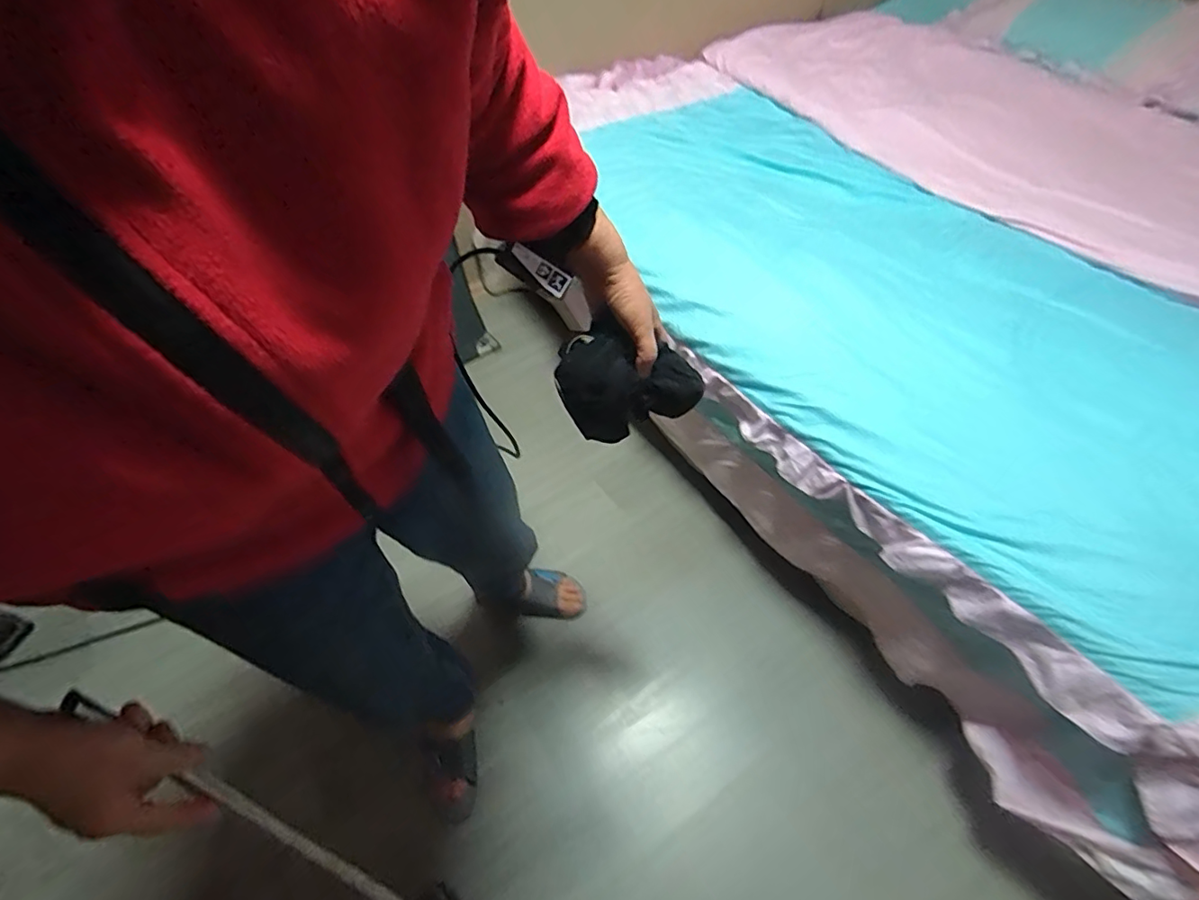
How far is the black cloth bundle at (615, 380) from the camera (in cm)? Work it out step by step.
Edges: (602, 311), (690, 411)
Physical size: about 14.2 cm
Apparent size = sqrt((690 - 602)^2 + (411 - 311)^2) = 133 px
Focal length: about 540 px
Distance = focal length * physical size / apparent size = 540 * 14.2 / 133 = 57.7 cm
